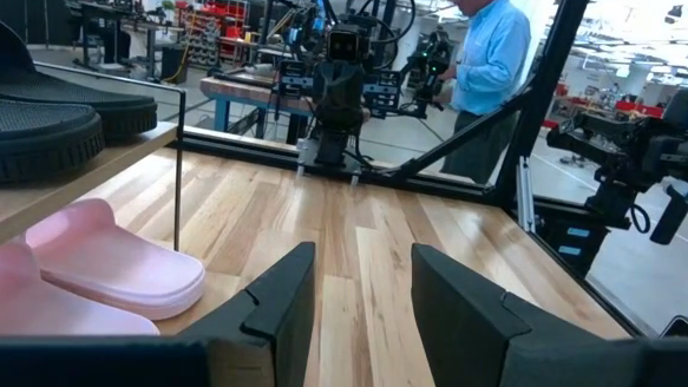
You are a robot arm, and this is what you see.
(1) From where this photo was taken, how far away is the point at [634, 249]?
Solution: 3.097 m
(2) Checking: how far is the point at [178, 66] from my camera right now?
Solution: 5.054 m
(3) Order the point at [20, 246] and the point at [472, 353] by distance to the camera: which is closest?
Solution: the point at [472, 353]
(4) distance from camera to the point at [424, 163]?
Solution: 0.808 m
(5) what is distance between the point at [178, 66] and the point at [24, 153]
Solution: 5.551 m
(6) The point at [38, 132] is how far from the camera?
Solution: 0.186 m
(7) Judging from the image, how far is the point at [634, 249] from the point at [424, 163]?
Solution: 3.192 m
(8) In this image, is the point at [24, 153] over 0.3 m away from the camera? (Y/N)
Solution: N
